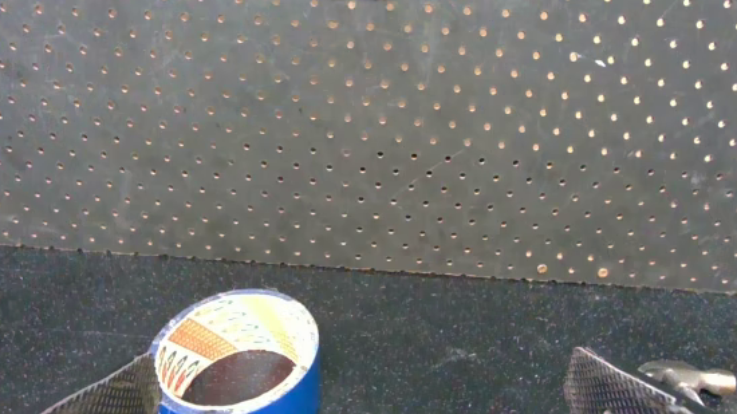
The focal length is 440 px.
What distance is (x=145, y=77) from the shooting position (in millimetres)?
322

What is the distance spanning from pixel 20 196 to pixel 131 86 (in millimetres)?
149

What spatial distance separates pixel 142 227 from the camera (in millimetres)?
372

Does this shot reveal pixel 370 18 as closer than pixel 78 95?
Yes

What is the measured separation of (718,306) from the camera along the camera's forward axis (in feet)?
1.156

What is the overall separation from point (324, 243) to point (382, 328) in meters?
0.091

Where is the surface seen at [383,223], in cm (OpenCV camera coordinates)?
(1.2, 1.3, 35.7)

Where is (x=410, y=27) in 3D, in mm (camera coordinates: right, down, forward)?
(28, -120, 299)

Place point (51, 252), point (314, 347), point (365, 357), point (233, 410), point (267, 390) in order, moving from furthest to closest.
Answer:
point (51, 252)
point (365, 357)
point (267, 390)
point (314, 347)
point (233, 410)

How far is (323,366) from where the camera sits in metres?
0.283

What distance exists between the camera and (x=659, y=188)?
33.4cm

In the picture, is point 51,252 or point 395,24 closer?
point 395,24

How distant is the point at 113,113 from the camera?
0.334 meters

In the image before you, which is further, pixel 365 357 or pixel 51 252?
pixel 51 252

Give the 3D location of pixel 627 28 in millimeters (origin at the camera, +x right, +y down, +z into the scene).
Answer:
(171, -117, 293)

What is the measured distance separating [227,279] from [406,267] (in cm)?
15.0

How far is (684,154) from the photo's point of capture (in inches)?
12.74

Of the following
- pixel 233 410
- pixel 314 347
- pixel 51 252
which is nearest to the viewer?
pixel 233 410

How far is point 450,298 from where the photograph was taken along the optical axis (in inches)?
13.74

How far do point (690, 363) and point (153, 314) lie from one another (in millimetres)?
382

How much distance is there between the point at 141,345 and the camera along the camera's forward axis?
29.3cm

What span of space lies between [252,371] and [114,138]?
0.698 ft

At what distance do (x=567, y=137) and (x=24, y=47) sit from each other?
0.401 meters
